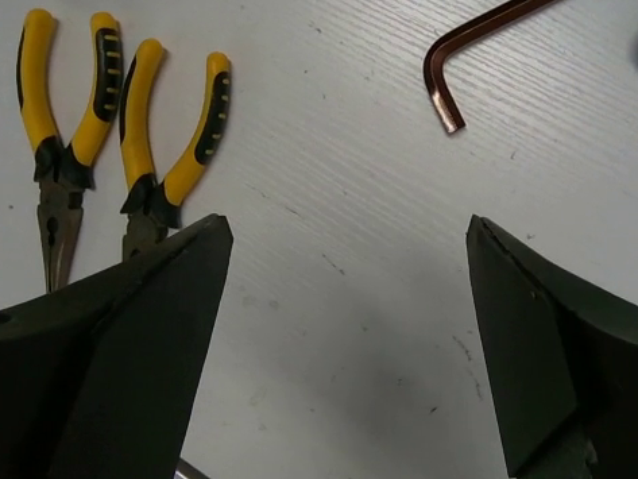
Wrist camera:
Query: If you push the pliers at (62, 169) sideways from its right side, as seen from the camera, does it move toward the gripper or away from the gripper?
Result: Away from the gripper.
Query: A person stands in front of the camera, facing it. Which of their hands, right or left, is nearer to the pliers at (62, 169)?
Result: Right.
